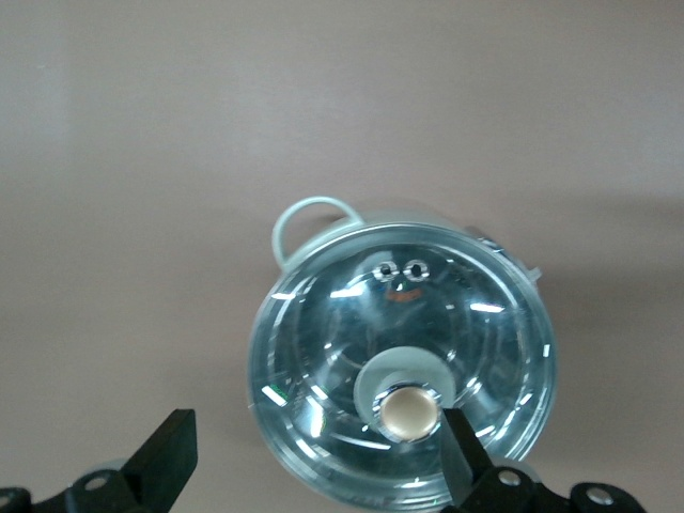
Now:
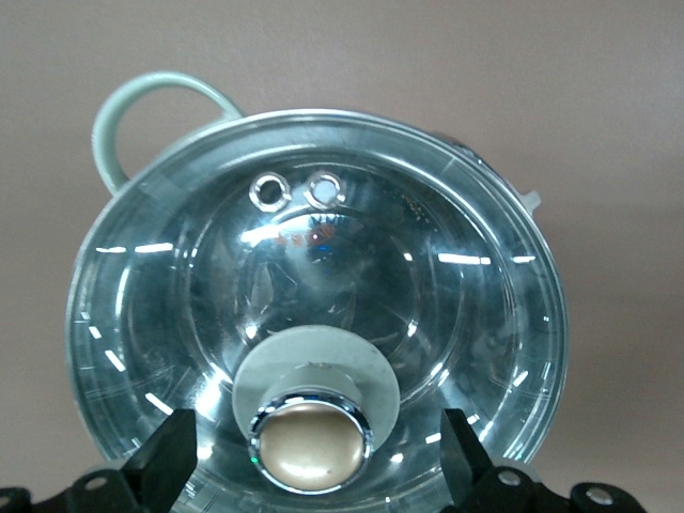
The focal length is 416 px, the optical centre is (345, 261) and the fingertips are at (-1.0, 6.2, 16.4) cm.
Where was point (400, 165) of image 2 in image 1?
[455, 253]
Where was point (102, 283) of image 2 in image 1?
[272, 316]
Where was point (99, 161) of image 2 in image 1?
[276, 248]
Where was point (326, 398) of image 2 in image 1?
[419, 387]
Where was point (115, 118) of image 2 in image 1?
[286, 223]
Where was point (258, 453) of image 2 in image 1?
[380, 418]
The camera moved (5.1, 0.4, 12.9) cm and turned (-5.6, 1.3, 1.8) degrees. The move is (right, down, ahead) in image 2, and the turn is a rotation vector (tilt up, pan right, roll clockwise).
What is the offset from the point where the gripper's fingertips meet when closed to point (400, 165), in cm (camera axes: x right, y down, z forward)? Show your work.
Match in image 1: (455, 253)
Lens distortion: small
Without the rotation = (455, 253) rotated by (5.6, -1.3, -1.8) degrees = (445, 209)
Shift in x = 445 - 400 = 45 px
Pixels from centre = 445 - 345 = 100 px
Depth = (focal length × move right - pixels from centre × move ahead) / shift = (416 × 5.1 - 100 × 12.9) / 45 = (2121.6 - 1290) / 45 = 831.6 / 45 = 18.5 cm
Right of the camera = (x - centre x) × depth / focal length = (400 - 345) × 18.5 / 416 = 2.4 cm
Down from the camera = (y - centre y) × depth / focal length = (165 - 261) × 18.5 / 416 = -4.3 cm
Offset = (right, down, depth) - fingertips = (2.4, -4.3, 18.5) - (-1.0, 6.2, 16.4) = (3.4, -10.5, 2.1) cm
If I closed now, would that point be between the fingertips? no
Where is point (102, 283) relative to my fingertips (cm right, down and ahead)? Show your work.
Match in image 1: (272, 316)
Lens distortion: small
Without the rotation = (272, 316) rotated by (5.6, -1.3, -1.8) degrees = (264, 278)
Shift in x = 264 - 102 = 162 px
Pixels from centre = 264 - 345 = -81 px
Depth = (focal length × move right - pixels from centre × move ahead) / shift = (416 × 5.1 - (-81) × 12.9) / 162 = (2121.6 - (-1044.9)) / 162 = 3166.5 / 162 = 19.5 cm
Right of the camera = (x - centre x) × depth / focal length = (102 - 345) × 19.5 / 416 = -11.4 cm
Down from the camera = (y - centre y) × depth / focal length = (283 - 261) × 19.5 / 416 = 1.0 cm
Offset = (right, down, depth) - fingertips = (-11.4, 1.0, 19.5) - (-1.0, 6.2, 16.4) = (-10.4, -5.2, 3.1) cm
If I closed now, would that point be between the fingertips? no
